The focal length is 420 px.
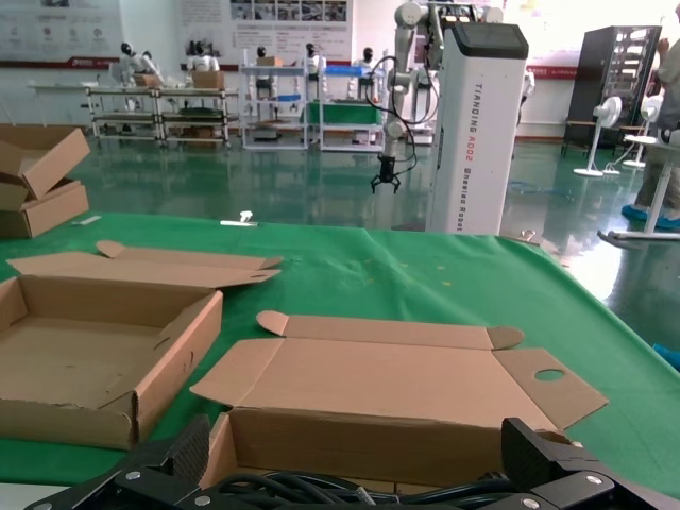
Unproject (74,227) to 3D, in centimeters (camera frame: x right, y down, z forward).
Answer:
(-57.7, -6.2, 89.1)

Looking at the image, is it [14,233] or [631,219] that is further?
[631,219]

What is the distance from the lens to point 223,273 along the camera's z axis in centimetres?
62.4

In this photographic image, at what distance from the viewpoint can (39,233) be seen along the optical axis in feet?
2.77

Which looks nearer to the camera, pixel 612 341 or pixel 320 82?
pixel 612 341

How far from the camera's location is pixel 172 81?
15.812 feet

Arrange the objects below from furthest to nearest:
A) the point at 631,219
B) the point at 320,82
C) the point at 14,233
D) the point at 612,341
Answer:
the point at 320,82 > the point at 631,219 > the point at 14,233 > the point at 612,341

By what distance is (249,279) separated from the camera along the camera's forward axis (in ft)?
1.92

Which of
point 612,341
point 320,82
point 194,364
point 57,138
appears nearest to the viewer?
point 194,364

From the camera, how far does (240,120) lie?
16.170ft

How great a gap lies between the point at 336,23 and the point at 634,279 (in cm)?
400.1

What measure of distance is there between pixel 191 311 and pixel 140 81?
509.1 centimetres

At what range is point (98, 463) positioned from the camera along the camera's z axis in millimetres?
332

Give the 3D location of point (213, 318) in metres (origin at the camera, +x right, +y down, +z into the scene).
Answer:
(-0.152, 0.073, 0.490)

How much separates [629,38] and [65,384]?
5.93 metres

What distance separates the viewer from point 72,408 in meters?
0.33

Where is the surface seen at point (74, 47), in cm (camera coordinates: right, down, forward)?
(-305.8, -239.7, 471.4)

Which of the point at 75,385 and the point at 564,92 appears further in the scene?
the point at 564,92

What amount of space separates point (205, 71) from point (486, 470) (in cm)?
513.5

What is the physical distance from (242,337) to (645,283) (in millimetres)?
2555

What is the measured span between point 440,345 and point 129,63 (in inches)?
210.59

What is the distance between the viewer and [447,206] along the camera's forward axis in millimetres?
1749

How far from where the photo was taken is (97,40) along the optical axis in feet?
15.40
